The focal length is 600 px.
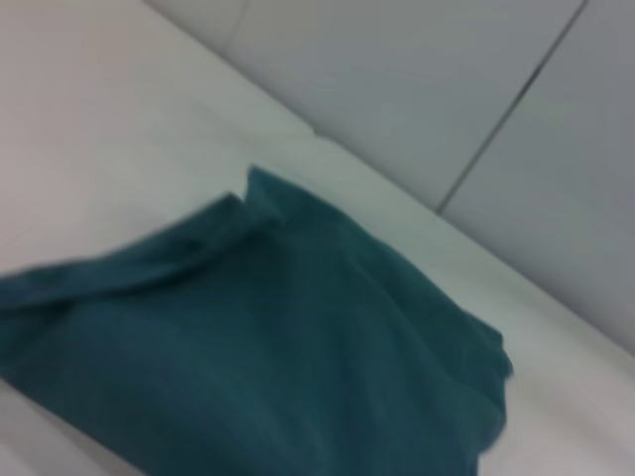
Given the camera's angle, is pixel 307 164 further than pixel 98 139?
Yes

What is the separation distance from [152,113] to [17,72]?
115 mm

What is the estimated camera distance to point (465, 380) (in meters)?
0.347

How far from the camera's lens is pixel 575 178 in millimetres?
685

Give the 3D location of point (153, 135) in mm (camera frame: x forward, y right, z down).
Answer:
(525, -136, -92)

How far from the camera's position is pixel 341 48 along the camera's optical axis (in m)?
0.796

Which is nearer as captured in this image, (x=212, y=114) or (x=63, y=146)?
(x=63, y=146)

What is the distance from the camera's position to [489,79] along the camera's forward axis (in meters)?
0.715

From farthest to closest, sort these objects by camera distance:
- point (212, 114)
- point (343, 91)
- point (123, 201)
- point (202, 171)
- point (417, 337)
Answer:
point (343, 91)
point (212, 114)
point (202, 171)
point (123, 201)
point (417, 337)

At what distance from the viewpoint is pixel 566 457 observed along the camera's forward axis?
1.357 feet

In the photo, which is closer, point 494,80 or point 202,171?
point 202,171

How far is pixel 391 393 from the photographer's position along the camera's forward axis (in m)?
0.282

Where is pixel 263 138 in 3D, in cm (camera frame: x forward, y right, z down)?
(65.8, -5.2, -11.3)

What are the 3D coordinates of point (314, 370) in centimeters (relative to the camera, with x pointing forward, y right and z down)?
(28.2, 0.1, 6.0)

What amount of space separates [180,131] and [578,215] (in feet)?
1.470

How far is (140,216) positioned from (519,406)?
30.0 centimetres

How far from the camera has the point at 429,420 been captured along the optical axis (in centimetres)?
27.9

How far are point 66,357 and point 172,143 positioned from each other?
31.6cm

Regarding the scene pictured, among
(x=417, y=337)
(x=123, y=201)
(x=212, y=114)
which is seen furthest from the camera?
(x=212, y=114)

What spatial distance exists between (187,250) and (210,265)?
15 mm

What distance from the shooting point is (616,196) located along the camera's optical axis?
667mm

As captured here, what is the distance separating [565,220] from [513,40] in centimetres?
21.5

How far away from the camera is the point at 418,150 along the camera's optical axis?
30.23 inches
